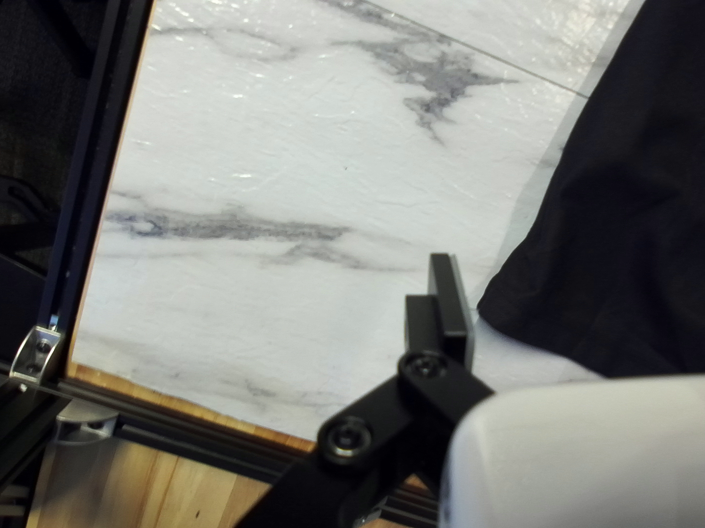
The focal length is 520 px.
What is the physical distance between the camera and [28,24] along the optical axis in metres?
1.13

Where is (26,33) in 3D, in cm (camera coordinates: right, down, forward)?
(-68.7, -48.7, 113.3)

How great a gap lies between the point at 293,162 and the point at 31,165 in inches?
45.57

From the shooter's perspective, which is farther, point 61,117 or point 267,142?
point 61,117

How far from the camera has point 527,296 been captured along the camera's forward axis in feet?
1.06

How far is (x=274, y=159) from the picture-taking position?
30.4cm

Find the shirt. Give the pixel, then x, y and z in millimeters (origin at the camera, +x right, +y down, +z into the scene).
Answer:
(669, 225), at (191, -23, 300)

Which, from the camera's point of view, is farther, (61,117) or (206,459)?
(61,117)

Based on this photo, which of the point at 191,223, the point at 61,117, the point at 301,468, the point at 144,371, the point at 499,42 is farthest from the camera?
the point at 61,117

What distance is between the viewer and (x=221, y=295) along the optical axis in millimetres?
330

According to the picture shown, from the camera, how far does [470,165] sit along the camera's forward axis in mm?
301

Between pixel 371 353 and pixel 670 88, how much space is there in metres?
0.24

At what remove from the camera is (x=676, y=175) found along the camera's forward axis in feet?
0.97

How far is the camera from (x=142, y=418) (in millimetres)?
352

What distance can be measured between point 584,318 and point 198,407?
0.862 feet

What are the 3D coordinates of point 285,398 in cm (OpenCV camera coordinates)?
(-4.5, 9.1, 35.1)

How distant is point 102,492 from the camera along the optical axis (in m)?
0.39
